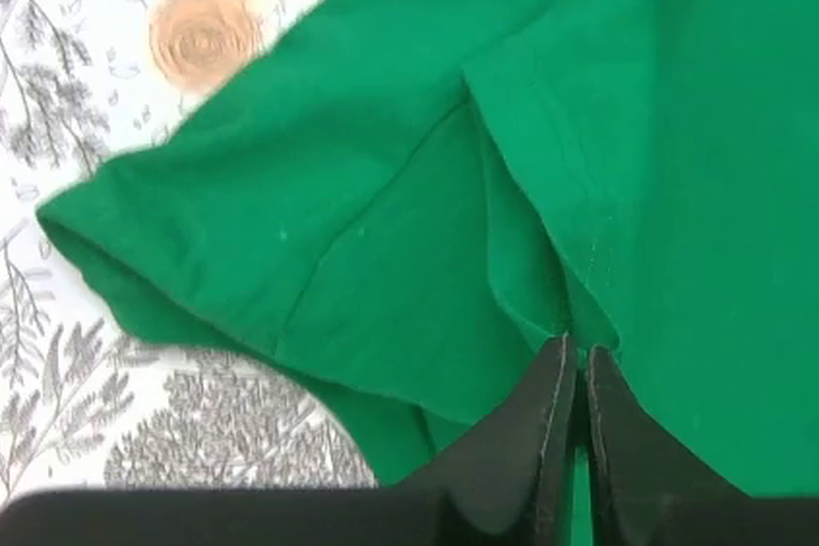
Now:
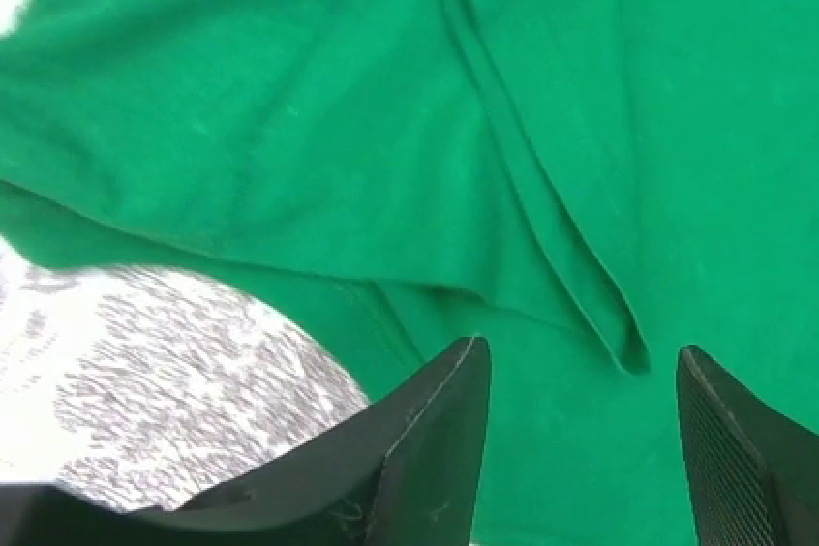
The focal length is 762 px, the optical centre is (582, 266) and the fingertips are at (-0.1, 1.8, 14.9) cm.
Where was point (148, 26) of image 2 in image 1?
[263, 152]
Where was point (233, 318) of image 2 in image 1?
[282, 408]
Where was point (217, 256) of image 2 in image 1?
[271, 355]
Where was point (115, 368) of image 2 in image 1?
[168, 439]
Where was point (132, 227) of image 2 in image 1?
[204, 312]
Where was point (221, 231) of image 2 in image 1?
[278, 328]
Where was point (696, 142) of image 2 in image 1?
[701, 310]
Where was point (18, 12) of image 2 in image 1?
[167, 133]
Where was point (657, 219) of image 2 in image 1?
[661, 373]
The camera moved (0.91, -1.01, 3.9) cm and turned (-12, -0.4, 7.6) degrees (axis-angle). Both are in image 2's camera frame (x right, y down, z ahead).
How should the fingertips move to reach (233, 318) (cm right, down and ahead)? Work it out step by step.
In image 1: (282, 408)
Lens distortion: small
Without the rotation = (282, 408) rotated by (12, 0.4, -7.6) degrees = (305, 284)
Disparity in x = 305 - 233 = 72 px
Pixels from centre = 305 - 582 = -277 px
Depth = (focal length * move right - pixels from centre * move ahead) / disparity = (762 * 0.91 - (-277) * 3.9) / 72 = (693.42 - (-1080.3)) / 72 = 1773.72 / 72 = 24.6 cm
Right of the camera = (x - centre x) * depth / focal length = (233 - 582) * 24.6 / 762 = -11.3 cm
Down from the camera = (y - centre y) * depth / focal length = (318 - 266) * 24.6 / 762 = 1.7 cm
Offset = (right, down, depth) - fingertips = (-11.3, 1.7, 24.6) - (-0.1, 1.8, 14.9) = (-11.2, -0.1, 9.7) cm
Between the fingers? no
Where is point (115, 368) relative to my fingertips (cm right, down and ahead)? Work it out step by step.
In image 1: (168, 439)
Lens distortion: small
Without the rotation = (168, 439) rotated by (12, 0.4, -7.6) degrees = (203, 327)
Disparity in x = 203 - 115 = 88 px
Pixels from centre = 203 - 582 = -379 px
Depth = (focal length * move right - pixels from centre * move ahead) / disparity = (762 * 0.91 - (-379) * 3.9) / 88 = (693.42 - (-1478.1)) / 88 = 2171.52 / 88 = 24.7 cm
Right of the camera ~ -15.4 cm
Down from the camera ~ 3.4 cm
Offset = (right, down, depth) - fingertips = (-15.4, 3.4, 24.7) - (-0.1, 1.8, 14.9) = (-15.3, 1.6, 9.8) cm
Between the fingers? no
